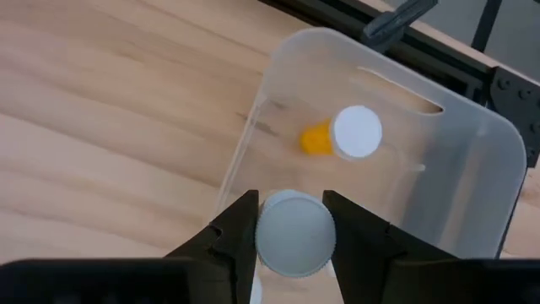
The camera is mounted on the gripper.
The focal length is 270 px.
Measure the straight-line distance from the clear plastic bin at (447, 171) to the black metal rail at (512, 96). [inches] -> The actual distance between the clear plastic bin at (447, 171) and the black metal rail at (512, 96) is close to 2.9 inches.
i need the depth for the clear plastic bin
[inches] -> The camera sees the clear plastic bin at a depth of 8.4 inches.
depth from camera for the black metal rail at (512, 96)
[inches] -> From the lens, the black metal rail at (512, 96) is about 8.1 inches away.
